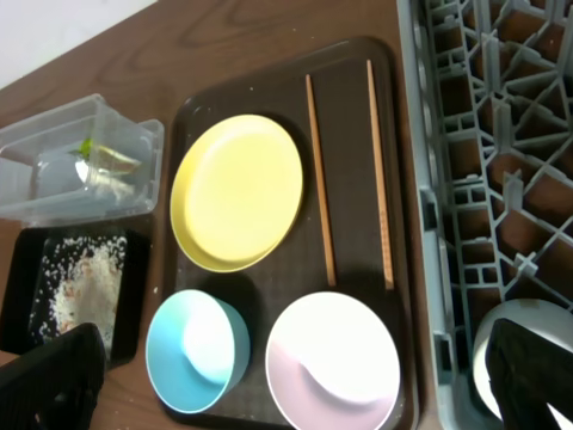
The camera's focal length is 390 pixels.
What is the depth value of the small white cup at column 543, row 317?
24.1 centimeters
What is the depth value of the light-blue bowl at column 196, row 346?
44.1 centimeters
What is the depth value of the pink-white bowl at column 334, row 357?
36.0 centimeters
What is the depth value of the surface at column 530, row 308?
25.0 centimeters
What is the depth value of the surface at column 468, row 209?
32.3 centimeters
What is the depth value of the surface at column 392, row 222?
36.1 centimeters
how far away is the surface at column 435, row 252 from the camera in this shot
25.0 centimeters
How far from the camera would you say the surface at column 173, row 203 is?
48.4 centimeters
